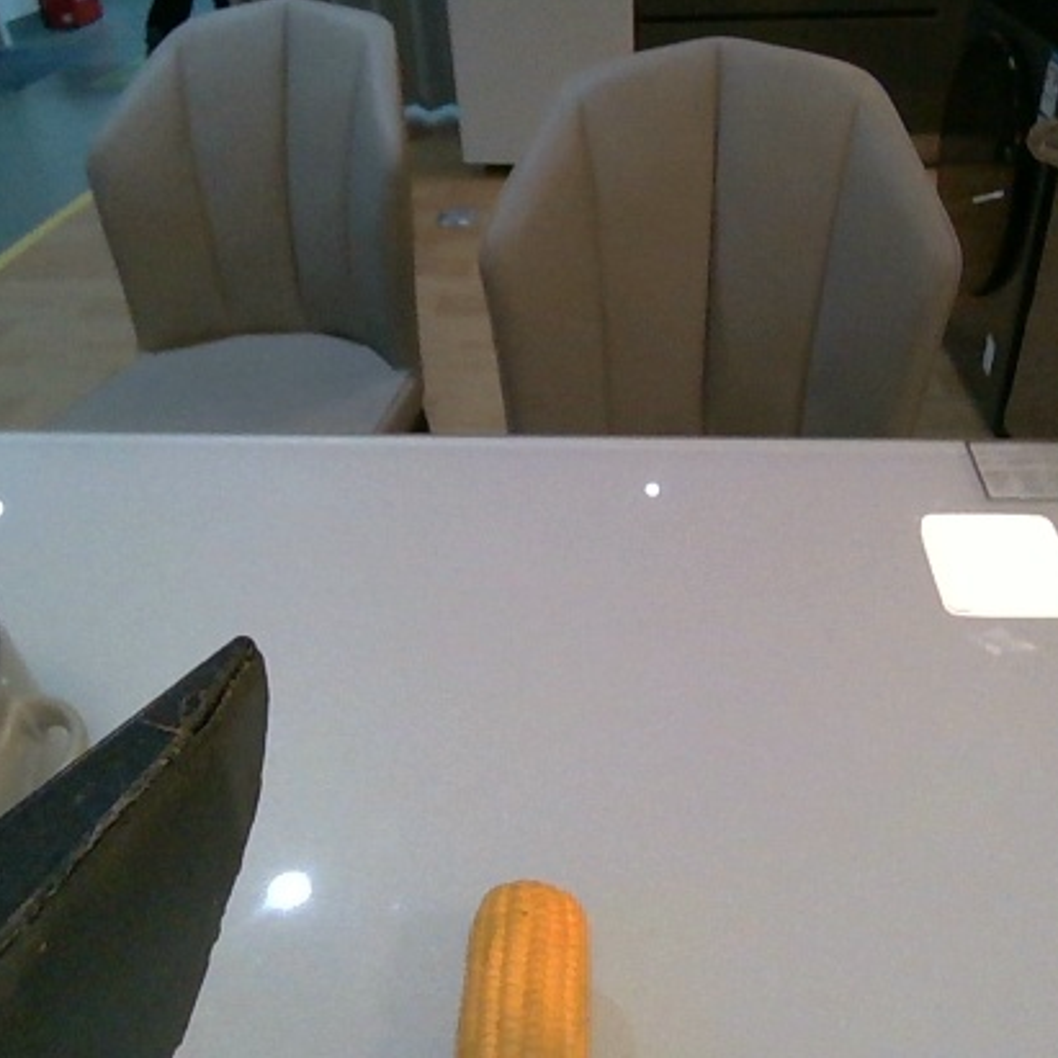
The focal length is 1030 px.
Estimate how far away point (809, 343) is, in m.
1.034
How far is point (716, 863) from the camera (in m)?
0.480
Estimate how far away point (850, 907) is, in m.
0.459
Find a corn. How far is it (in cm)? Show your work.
Location: (529, 966)
Opposite edges: (464, 969), (590, 969)
Size in pixels = 590 - 464 = 126 px
Actual size ≈ 4.7 cm
Depth = focal length · actual size / size in pixels = 1030 · 4.7 / 126 = 38.4 cm
